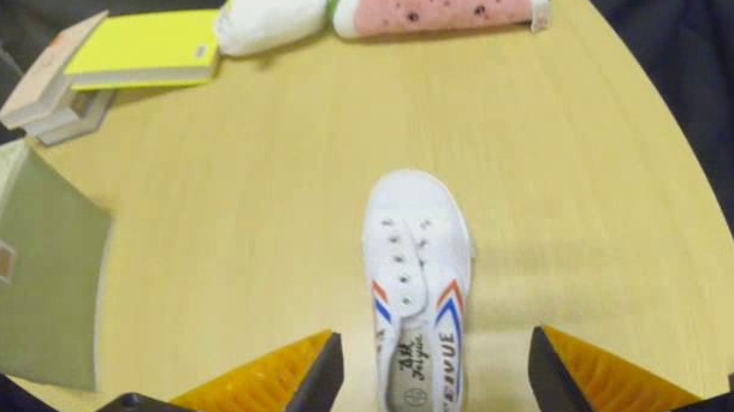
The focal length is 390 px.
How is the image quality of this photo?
The photo is brightly lit but somewhat soft and blurry.

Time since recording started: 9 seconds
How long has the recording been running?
The recording has been running for 9 seconds.

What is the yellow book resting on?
Other books

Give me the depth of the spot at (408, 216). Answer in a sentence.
The estimated depth of the spot at (408, 216) from the camera is 272 millimeters.

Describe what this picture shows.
A white canvas shoe with red and blue stripes lies on a light wooden table between two orange gripper fingers, with books, a green box-like object and a watermelon-patterned plush item around it.

